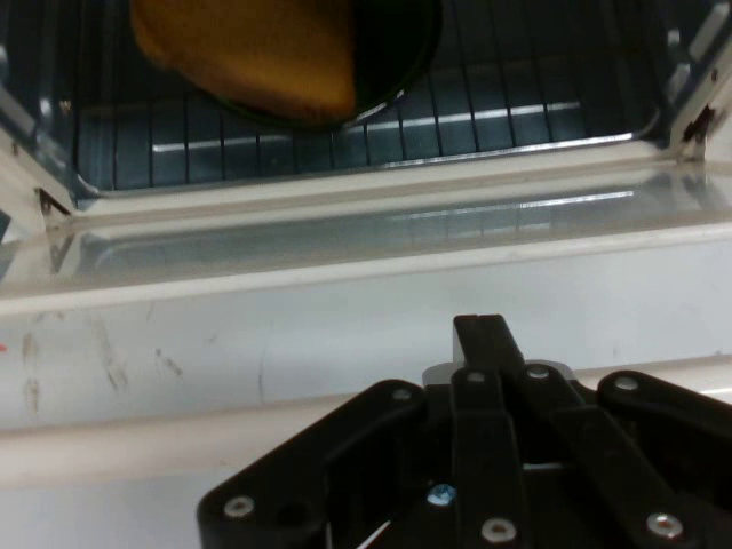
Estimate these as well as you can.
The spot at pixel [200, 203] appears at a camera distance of 456 millimeters.
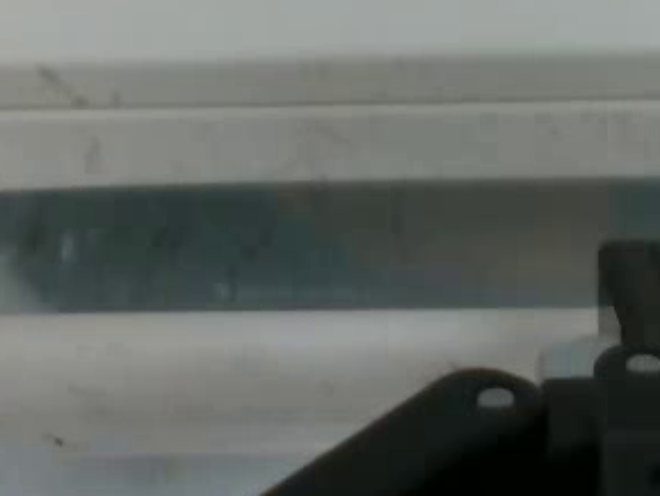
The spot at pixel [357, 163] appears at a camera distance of 268 millimeters.
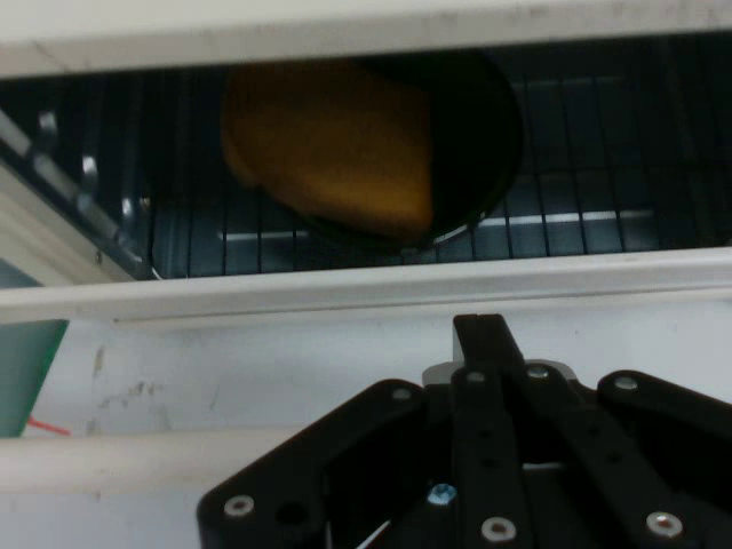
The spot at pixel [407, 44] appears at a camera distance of 200 millimeters.
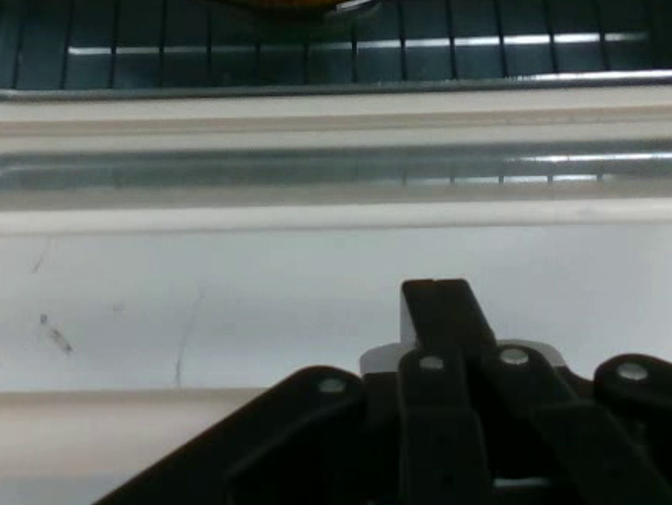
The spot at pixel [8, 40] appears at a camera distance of 475 millimeters.
